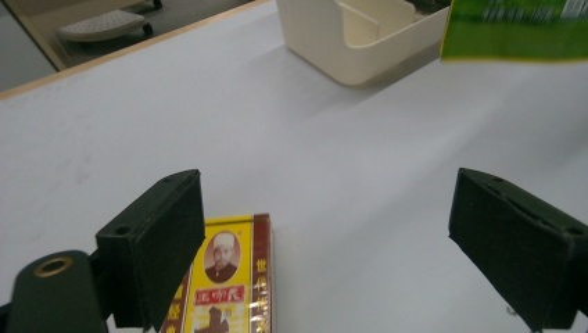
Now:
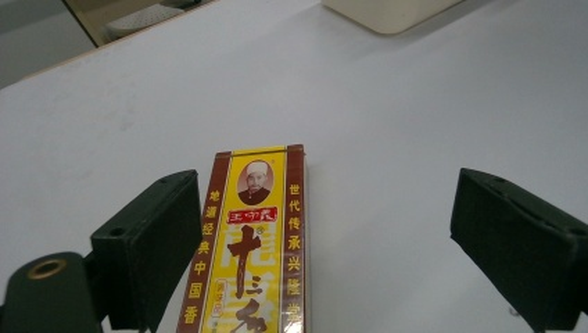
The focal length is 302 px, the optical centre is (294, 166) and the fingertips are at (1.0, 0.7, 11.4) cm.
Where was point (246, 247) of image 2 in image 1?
[213, 332]
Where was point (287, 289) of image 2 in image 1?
out of view
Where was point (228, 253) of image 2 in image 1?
out of view
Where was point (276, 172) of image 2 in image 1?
[243, 246]
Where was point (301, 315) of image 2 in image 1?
out of view
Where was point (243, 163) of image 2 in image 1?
[210, 234]
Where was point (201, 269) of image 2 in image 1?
out of view
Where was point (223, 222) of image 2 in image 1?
[190, 303]
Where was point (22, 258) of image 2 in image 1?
out of view
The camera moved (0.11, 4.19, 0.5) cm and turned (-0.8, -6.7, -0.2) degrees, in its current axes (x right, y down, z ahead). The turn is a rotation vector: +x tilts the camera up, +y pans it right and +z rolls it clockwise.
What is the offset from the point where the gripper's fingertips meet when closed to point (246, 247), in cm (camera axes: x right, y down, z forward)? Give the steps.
Same point in image 1: (213, 332)
Lens distortion: small
With the camera's turn undone = (213, 332) rotated by (0.8, 6.7, 0.2) degrees = (250, 322)
Shift in y = 322 - 247 = 75 px
Pixels from centre = 322 - 166 = 156 px
Depth = (focal length * move down - pixels from centre * move ahead) / shift = (302 * 4.19 - 156 * 0.5) / 75 = (1265.38 - 78) / 75 = 1187.38 / 75 = 15.8 cm
Right of the camera = (x - centre x) * depth / focal length = (246 - 294) * 15.8 / 302 = -2.5 cm
Down from the camera = (y - centre y) * depth / focal length = (247 - 166) * 15.8 / 302 = 4.2 cm
From the fingertips = (right, down, depth) - fingertips = (-2.5, 4.2, 15.8) - (1.0, 0.7, 11.4) = (-3.5, 3.5, 4.4) cm
Between the fingers? no
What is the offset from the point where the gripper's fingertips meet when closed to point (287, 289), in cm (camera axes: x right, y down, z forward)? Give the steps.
Same point in image 1: out of view, so can't triangulate
Estimated depth: about 13.8 cm
Right of the camera = (x - centre x) * depth / focal length = (287 - 294) * 13.8 / 302 = -0.3 cm
Down from the camera = (y - centre y) * depth / focal length = (289 - 166) * 13.8 / 302 = 5.6 cm
From the fingertips = (right, down, depth) - fingertips = (-0.3, 5.6, 13.8) - (1.0, 0.7, 11.4) = (-1.3, 4.9, 2.4) cm
Between the fingers? no
